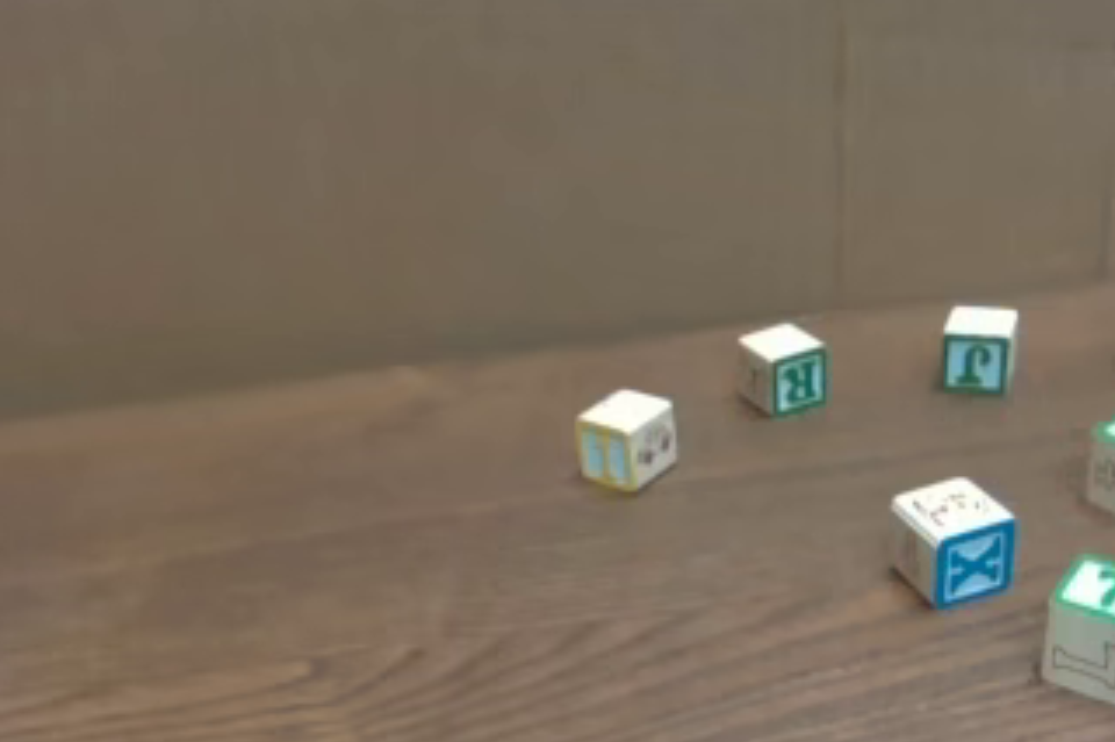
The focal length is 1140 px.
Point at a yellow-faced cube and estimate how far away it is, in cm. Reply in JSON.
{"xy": [628, 437], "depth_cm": 46.2}
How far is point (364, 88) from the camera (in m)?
0.563
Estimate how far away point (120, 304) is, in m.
0.617
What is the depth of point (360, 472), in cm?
52.0
